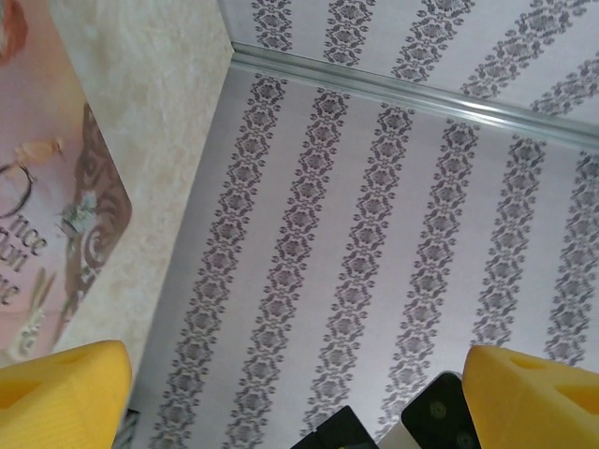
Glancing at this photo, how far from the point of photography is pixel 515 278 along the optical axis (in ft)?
2.31

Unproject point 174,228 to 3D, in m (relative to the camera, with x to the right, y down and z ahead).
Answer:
(-0.205, 0.002, 0.637)

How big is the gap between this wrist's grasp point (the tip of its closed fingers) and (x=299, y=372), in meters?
0.65

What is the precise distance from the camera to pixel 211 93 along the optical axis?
25.47 inches

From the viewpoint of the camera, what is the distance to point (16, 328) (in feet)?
0.66

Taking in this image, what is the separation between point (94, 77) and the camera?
0.34 m

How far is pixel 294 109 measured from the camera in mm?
754

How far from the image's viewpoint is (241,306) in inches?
27.93

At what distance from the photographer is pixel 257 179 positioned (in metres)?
0.74

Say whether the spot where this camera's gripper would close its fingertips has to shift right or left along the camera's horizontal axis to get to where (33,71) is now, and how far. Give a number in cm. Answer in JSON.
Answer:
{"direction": "left", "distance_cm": 12.3}

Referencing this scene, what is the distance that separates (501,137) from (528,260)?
25.0 centimetres

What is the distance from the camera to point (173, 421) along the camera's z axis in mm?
684

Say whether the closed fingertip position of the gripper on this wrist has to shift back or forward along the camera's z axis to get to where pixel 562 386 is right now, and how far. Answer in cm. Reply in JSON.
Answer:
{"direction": "back", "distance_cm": 2.4}

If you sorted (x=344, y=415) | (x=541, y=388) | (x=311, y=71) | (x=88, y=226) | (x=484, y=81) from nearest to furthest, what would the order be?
(x=541, y=388) → (x=344, y=415) → (x=88, y=226) → (x=484, y=81) → (x=311, y=71)

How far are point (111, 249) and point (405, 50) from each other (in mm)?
589

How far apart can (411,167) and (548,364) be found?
27.40 inches

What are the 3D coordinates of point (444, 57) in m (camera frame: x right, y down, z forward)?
(0.260, -0.294, 0.630)

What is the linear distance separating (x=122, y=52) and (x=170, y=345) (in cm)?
52.5

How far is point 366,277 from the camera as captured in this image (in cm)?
71.2

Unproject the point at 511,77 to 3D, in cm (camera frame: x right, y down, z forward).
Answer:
(37.9, -26.1, 63.2)

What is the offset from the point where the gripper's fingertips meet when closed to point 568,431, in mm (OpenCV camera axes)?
(45, -1, -33)

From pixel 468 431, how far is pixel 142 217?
45.4 cm

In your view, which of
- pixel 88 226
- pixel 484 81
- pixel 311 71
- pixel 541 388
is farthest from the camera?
pixel 311 71

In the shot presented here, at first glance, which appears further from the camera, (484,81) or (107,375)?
(484,81)

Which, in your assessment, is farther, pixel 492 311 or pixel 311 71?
pixel 311 71

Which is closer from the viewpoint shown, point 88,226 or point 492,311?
point 88,226

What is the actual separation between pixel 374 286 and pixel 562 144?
1.560 ft
